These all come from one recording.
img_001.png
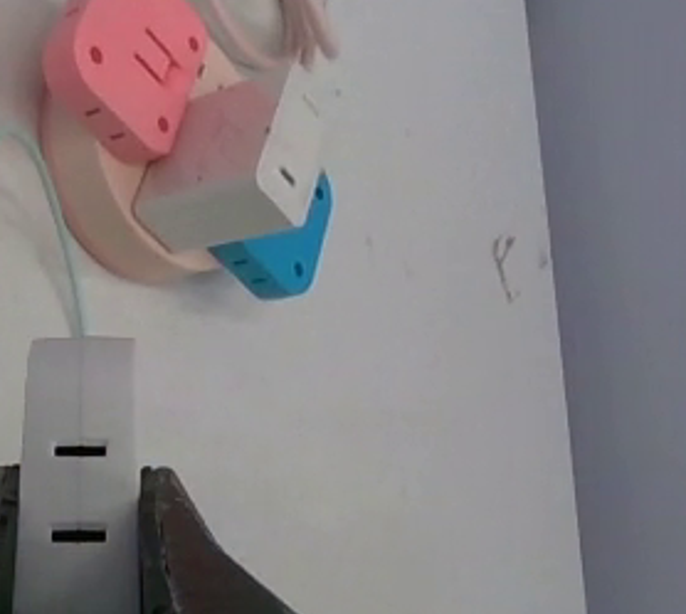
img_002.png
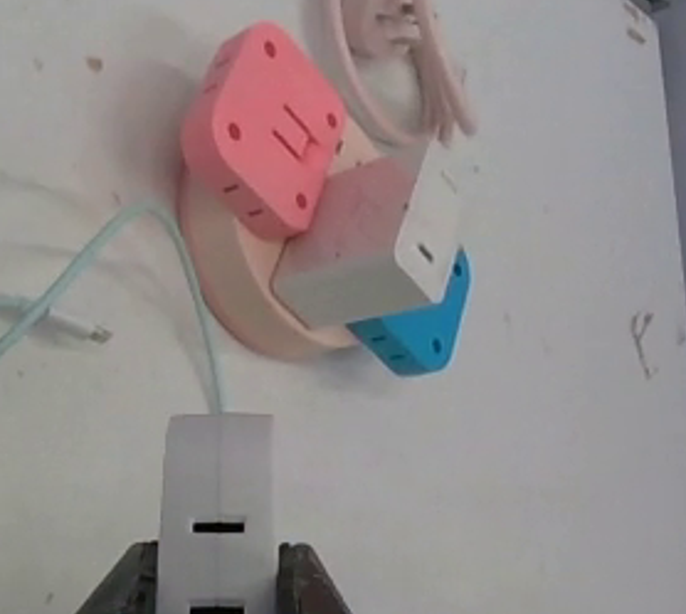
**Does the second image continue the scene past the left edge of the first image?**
yes

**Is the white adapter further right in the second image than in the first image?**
yes

